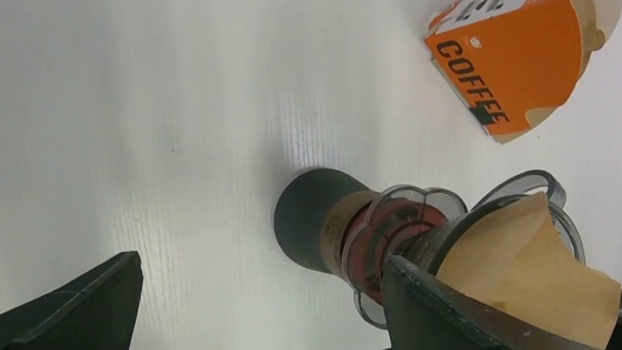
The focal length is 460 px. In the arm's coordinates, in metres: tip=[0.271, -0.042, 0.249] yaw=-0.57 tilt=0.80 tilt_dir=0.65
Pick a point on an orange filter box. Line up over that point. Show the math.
Orange filter box: pixel (513, 45)
Going straight down, the gripper lands at: (165, 197)
Gap right in the image ≈ 0.259 m
Gap up in the image ≈ 0.115 m
Image right, in the arm's axes = (cos(yaw), sin(yaw)) = (cos(-0.57), sin(-0.57)) = (0.842, -0.540)
Image up, in the arm's axes = (-sin(yaw), cos(yaw)) = (0.540, 0.842)
Move = gap right × image right + gap up × image up = 0.259 × (0.842, -0.540) + 0.115 × (0.540, 0.842) = (0.280, -0.043) m
New position = tip + move = (0.271, -0.042) + (0.280, -0.043) = (0.551, -0.085) m
Distance to move = √(0.280² + (-0.043)²) = 0.283 m
Lined up already (within 0.02 m)? 0.283 ≥ 0.02, so no
